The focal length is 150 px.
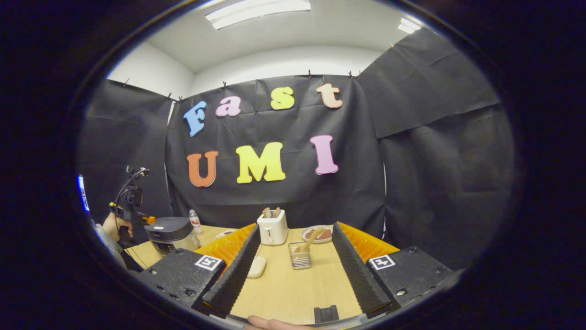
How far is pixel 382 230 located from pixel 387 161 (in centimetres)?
63.3

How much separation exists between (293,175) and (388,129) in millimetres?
778

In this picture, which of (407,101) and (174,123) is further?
(174,123)

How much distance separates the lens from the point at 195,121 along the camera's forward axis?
1.061 meters

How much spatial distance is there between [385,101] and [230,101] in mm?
1263

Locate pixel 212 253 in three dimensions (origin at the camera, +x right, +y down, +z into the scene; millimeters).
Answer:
(-61, 72, 80)

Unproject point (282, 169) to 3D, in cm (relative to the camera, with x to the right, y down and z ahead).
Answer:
(-8.6, 1.0, 103.4)

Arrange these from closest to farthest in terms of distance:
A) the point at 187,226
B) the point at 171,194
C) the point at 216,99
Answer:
the point at 187,226
the point at 171,194
the point at 216,99

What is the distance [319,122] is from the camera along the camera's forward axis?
1.057 m

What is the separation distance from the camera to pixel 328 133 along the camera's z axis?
40.59 inches

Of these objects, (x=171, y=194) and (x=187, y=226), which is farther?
(x=171, y=194)

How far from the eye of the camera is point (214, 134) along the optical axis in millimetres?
1054

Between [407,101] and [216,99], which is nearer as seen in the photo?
[407,101]

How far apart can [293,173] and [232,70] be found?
1.728 meters

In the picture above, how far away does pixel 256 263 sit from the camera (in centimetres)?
45.5

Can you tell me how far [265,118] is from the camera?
108.3 cm

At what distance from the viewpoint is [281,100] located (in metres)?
1.098

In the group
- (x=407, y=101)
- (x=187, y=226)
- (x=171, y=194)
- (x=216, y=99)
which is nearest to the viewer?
(x=187, y=226)

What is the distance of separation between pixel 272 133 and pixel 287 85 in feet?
1.778

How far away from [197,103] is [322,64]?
1.393m

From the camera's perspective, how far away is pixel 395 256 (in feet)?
0.203

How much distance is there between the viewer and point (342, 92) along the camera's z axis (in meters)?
1.085

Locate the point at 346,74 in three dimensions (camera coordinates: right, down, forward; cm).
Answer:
(53.3, -108.2, 114.3)
